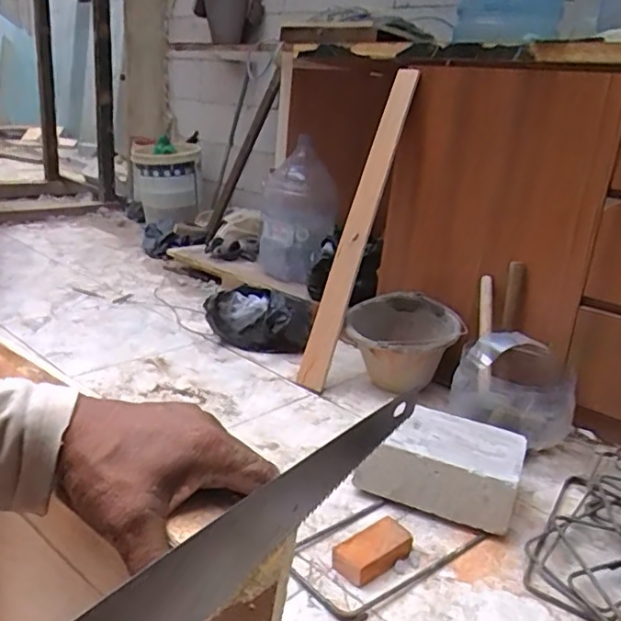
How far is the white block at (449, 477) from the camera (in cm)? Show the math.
Endpoints: (355, 470), (511, 517)
True size ≈ 29.2 cm
Apparent size = sqrt((511 - 355)^2 + (517 - 470)^2) = 163 px
Focal length ≈ 600 px
Depth = focal length * true size / apparent size = 600 * 29.2 / 163 = 107.5 cm
